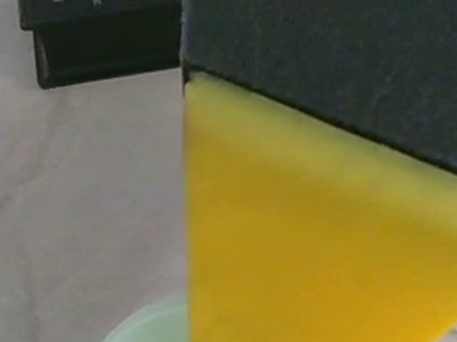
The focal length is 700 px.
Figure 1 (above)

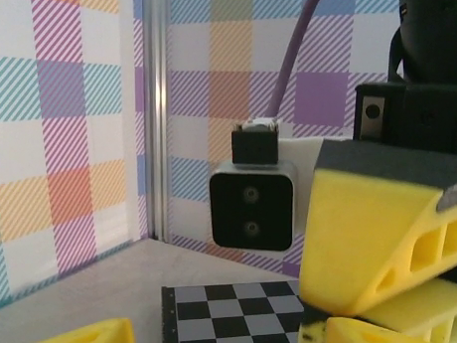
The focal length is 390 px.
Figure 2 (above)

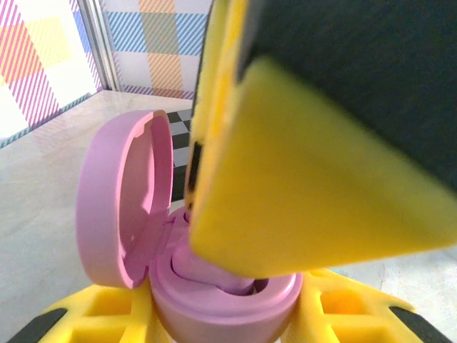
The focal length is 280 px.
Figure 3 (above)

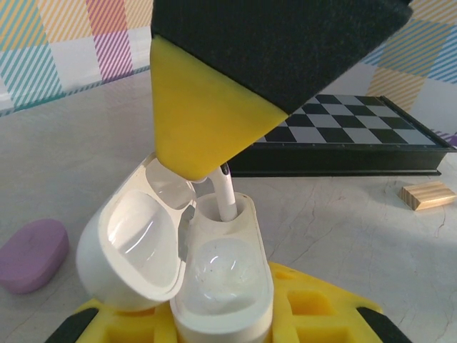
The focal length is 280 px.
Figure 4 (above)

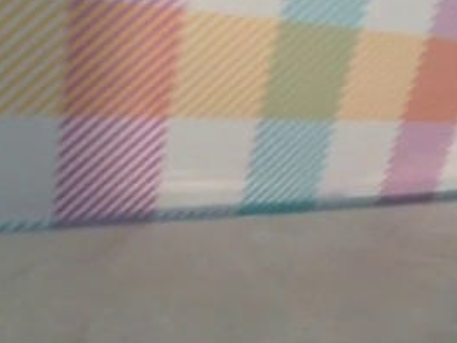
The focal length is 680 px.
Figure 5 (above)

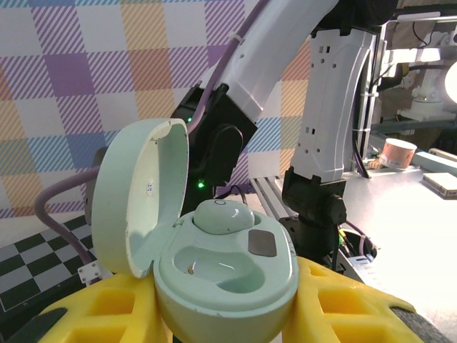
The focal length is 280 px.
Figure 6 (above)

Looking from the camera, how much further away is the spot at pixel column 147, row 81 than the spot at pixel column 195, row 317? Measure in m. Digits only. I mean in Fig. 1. 0.310
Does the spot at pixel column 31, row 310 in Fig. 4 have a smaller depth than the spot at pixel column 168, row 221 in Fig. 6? No.
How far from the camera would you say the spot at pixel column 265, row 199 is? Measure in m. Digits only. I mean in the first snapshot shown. 0.059
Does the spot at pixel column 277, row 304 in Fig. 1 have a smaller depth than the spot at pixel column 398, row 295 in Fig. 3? Yes.
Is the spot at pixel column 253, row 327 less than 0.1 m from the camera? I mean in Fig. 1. Yes.
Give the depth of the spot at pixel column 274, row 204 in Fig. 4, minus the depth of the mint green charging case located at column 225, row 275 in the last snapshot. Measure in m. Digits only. 0.246
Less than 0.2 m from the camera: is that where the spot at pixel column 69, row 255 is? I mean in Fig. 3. No.
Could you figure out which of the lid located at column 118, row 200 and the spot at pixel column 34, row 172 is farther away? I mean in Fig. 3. spot at pixel column 34, row 172
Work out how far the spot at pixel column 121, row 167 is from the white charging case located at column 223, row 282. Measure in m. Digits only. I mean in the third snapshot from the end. 0.315
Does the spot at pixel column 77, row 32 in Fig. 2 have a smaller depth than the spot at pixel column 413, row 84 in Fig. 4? No.
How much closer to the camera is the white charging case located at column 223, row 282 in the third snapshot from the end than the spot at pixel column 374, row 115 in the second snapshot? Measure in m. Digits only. 0.096
